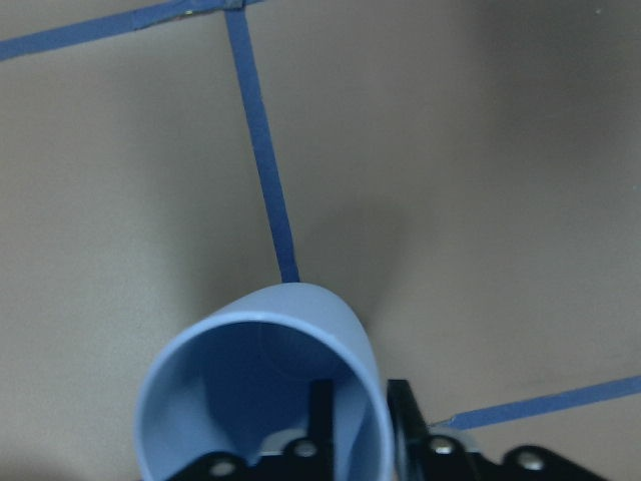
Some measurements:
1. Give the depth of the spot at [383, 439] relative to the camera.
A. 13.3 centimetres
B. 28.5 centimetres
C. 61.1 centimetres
A.
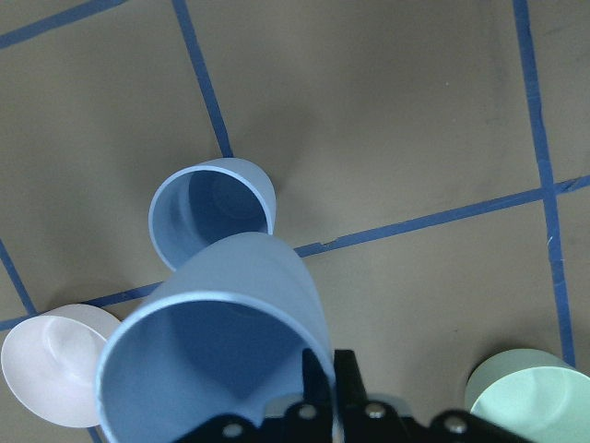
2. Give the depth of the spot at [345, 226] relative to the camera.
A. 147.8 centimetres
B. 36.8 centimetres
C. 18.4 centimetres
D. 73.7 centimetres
B.
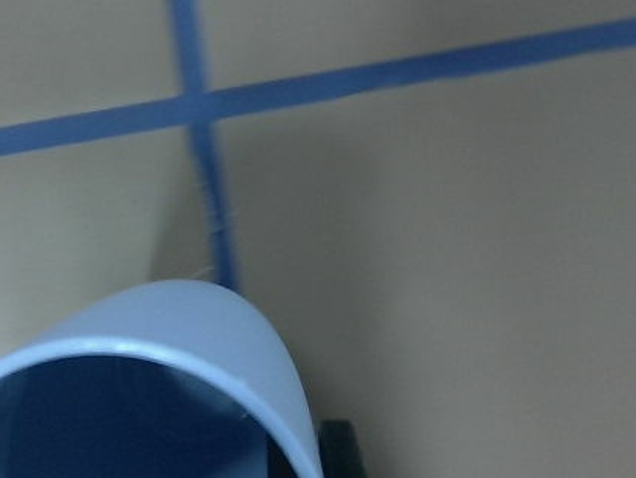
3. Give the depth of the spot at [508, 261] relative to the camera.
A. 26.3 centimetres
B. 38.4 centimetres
A.
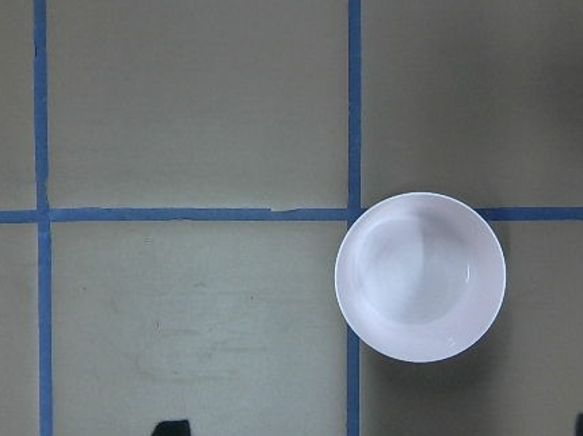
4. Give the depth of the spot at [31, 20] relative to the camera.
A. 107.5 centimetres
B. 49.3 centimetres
B.
